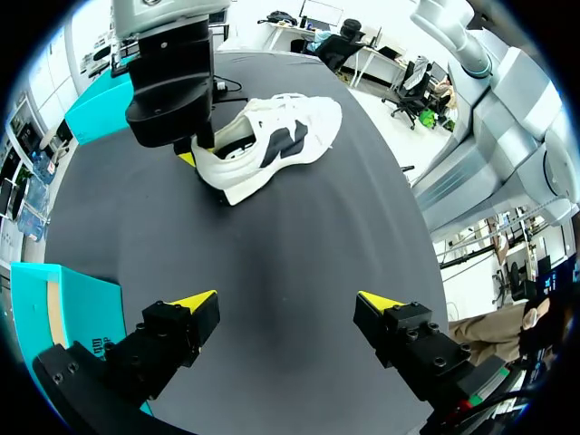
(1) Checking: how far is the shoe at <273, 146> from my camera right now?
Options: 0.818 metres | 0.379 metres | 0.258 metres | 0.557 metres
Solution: 0.258 metres
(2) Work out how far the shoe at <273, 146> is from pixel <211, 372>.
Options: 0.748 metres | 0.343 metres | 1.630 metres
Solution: 0.343 metres
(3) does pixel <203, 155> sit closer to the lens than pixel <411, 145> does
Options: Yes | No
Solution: Yes
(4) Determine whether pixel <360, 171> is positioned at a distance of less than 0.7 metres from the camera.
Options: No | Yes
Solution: Yes
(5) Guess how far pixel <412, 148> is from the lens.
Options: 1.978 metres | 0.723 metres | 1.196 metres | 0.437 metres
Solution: 1.978 metres
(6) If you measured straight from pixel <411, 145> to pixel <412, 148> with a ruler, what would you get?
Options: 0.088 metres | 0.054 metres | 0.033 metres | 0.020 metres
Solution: 0.054 metres
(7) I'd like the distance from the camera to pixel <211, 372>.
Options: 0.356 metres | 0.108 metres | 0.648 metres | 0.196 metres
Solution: 0.196 metres
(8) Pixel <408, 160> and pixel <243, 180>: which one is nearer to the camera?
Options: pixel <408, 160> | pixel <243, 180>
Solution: pixel <243, 180>
